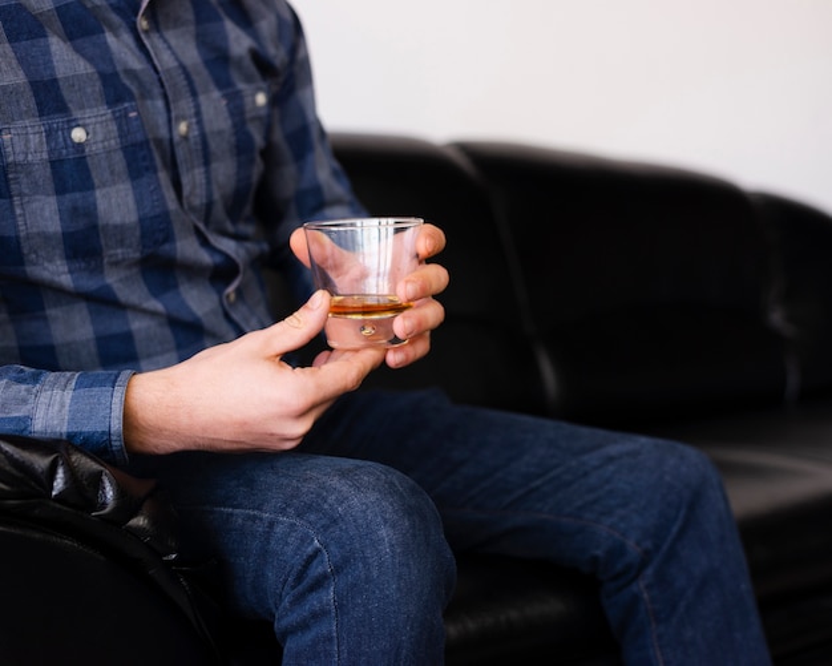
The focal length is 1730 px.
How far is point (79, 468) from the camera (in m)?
1.084
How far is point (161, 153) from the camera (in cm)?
131.5
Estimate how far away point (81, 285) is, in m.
1.260
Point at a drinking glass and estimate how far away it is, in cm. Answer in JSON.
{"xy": [363, 275], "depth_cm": 117.7}
